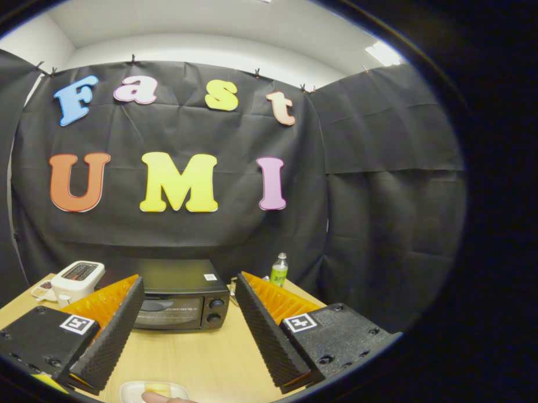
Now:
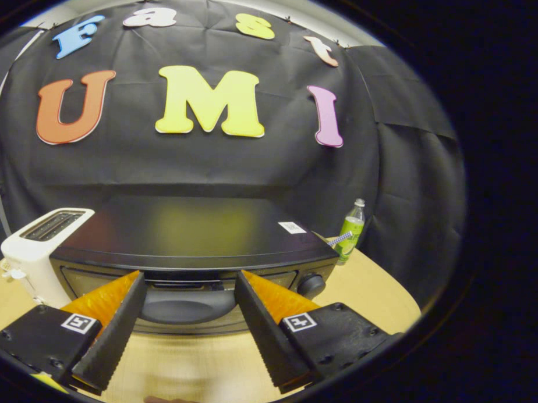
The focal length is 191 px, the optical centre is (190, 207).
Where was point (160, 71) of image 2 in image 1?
[142, 157]
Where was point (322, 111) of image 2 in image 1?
[268, 180]
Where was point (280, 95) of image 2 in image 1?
[233, 171]
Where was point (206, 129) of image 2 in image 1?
[175, 208]
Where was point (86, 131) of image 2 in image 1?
[91, 205]
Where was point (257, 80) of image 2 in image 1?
[215, 161]
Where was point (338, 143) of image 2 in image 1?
[281, 206]
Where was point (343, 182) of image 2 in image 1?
[289, 234]
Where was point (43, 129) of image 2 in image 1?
[57, 197]
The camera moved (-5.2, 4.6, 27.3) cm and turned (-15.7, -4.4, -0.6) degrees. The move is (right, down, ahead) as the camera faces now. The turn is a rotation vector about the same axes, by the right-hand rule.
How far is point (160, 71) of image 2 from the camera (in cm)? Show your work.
Match in image 1: (142, 157)
Lens distortion: too large to triangulate
Depth by eye ≈ 48.5 cm
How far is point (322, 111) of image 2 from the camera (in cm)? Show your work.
Match in image 1: (268, 180)
Lens distortion: too large to triangulate
Depth by eye ≈ 51.0 cm
